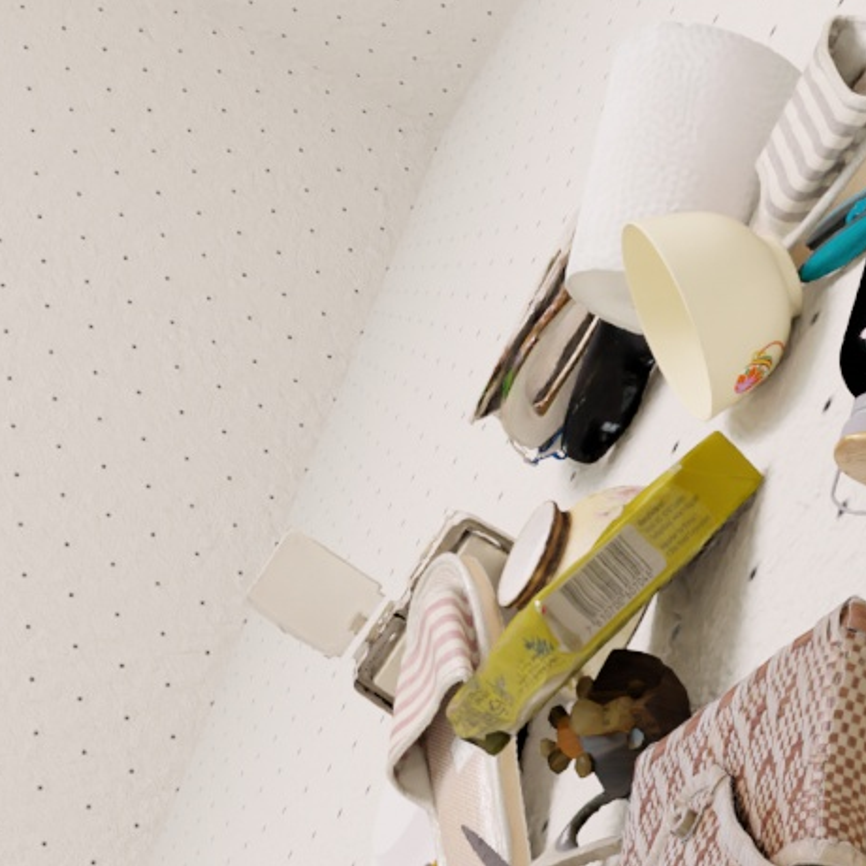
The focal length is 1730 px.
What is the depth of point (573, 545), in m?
1.021
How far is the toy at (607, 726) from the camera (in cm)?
86.1
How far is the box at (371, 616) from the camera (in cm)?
118.3
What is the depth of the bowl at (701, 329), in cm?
95.9
